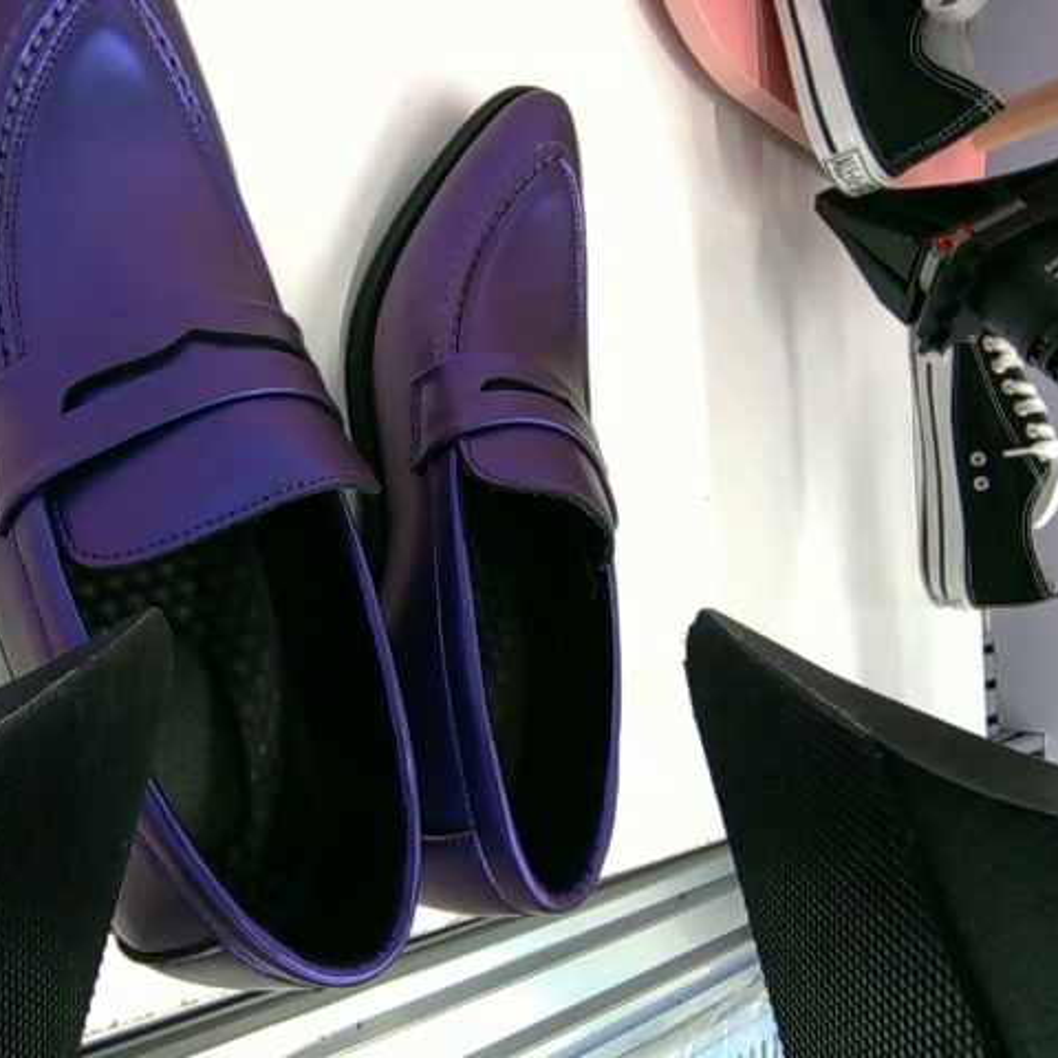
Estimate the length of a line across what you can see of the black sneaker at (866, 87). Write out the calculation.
Actual size ~ 8.9 cm
Endpoints: (798, 101), (973, 67)
Apparent size = sqrt((973 - 798)**2 + (101 - 67)**2) = 178 px
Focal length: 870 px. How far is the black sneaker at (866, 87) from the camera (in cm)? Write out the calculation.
Depth = focal length * actual size / apparent size = 870 * 8.9 / 178 = 43.5 cm
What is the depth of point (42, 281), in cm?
20.7
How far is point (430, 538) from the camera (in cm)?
25.8
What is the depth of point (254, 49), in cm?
30.7
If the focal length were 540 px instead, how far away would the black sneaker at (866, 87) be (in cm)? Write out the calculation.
Depth = focal length * actual size / apparent size = 540 * 8.9 / 178 = 27.0 cm
